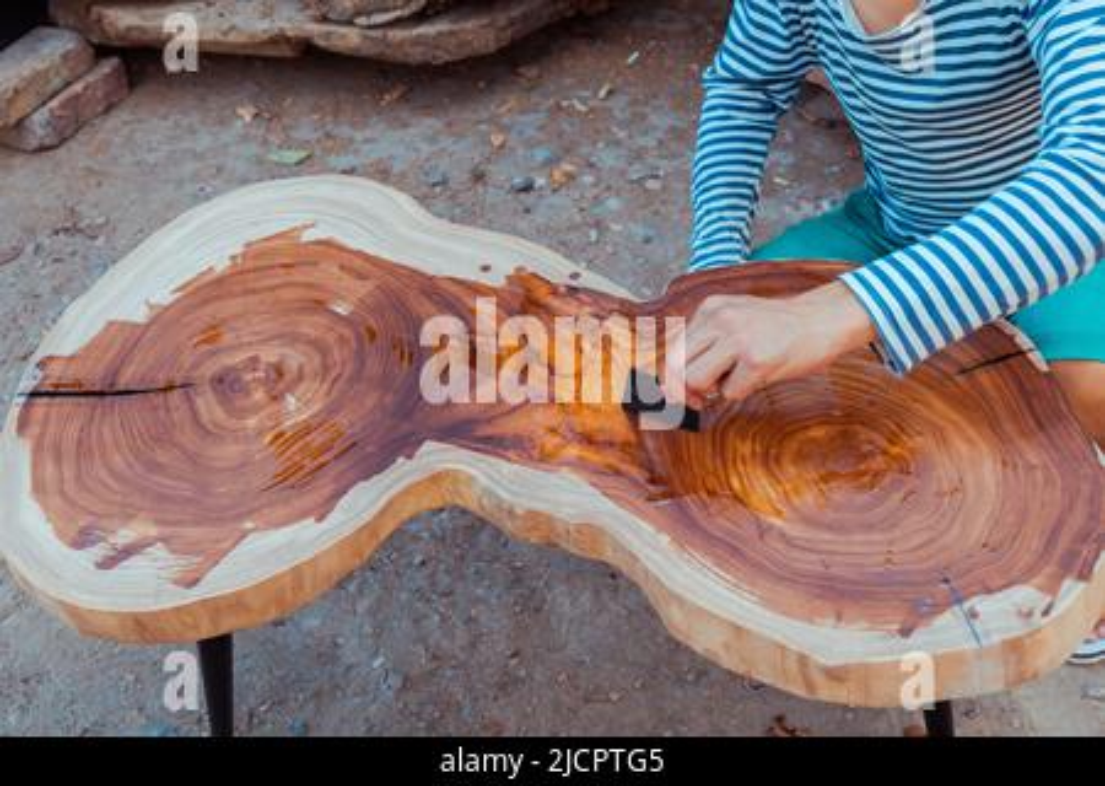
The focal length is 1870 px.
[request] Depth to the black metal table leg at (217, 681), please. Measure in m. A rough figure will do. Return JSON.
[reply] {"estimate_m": 1.7}
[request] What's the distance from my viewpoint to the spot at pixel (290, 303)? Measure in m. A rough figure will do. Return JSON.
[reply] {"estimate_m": 1.7}
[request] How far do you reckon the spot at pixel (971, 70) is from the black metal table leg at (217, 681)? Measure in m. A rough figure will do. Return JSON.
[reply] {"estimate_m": 0.9}
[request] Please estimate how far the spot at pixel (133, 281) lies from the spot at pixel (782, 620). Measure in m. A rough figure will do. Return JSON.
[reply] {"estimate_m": 0.7}
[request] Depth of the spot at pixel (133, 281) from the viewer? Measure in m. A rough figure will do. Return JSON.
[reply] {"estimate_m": 1.7}
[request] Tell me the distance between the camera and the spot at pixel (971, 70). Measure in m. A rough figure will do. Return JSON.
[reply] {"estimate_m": 1.5}
